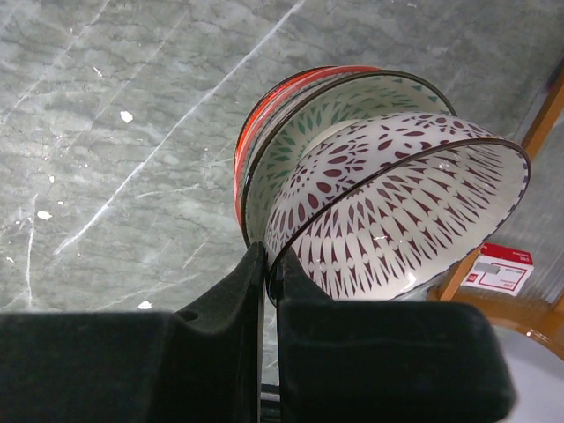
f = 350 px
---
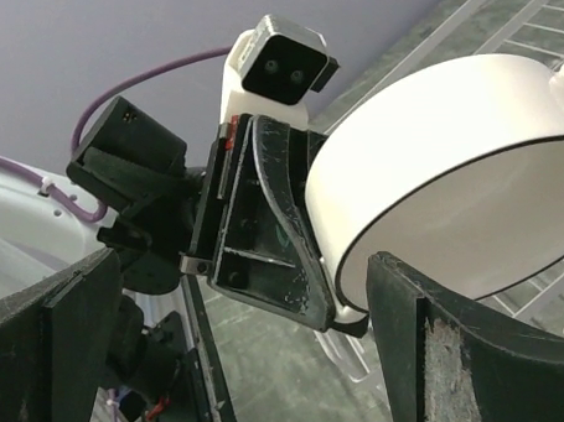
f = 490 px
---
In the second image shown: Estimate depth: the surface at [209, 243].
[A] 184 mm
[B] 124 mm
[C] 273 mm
C
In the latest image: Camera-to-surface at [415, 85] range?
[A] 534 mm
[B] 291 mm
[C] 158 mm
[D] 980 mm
C
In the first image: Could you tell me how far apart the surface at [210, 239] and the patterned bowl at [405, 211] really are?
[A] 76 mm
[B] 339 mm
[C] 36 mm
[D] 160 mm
D
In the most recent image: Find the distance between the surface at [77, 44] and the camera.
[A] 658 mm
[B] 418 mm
A
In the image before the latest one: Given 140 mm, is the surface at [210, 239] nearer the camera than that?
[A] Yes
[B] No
B
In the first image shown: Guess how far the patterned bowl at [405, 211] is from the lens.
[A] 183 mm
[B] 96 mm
A
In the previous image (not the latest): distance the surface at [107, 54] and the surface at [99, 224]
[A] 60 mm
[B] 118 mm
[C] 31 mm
B
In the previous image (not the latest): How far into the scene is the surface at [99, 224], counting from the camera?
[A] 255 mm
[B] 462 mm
A
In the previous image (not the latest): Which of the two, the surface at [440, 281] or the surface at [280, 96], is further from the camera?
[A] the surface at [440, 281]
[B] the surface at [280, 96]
A
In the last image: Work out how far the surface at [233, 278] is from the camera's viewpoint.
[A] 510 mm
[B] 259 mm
B
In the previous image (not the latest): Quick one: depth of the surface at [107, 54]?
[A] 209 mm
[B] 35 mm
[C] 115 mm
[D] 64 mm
A
